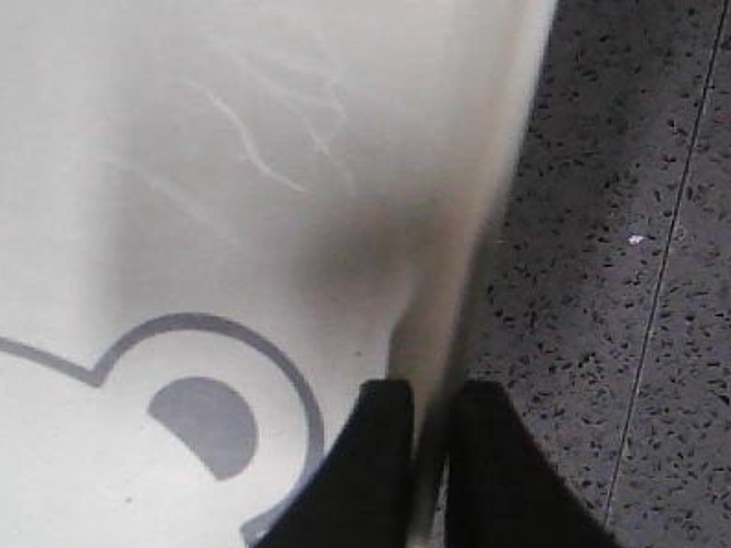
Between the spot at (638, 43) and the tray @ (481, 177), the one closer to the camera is the tray @ (481, 177).
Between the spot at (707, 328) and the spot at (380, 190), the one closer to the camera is the spot at (380, 190).
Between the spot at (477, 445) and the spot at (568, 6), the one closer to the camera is the spot at (477, 445).
